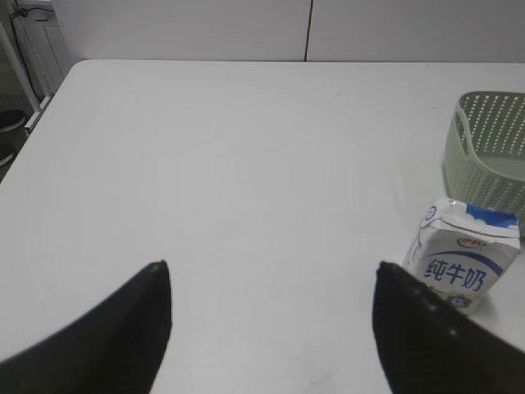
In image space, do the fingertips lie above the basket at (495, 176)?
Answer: No.
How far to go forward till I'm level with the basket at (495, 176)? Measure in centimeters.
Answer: Looking down the gripper's axis, the fingertips are behind the basket at (495, 176) by 26.8 cm.
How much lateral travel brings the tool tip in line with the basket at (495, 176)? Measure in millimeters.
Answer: The sideways correction needed to align the end effector with the basket at (495, 176) is 217 mm right.
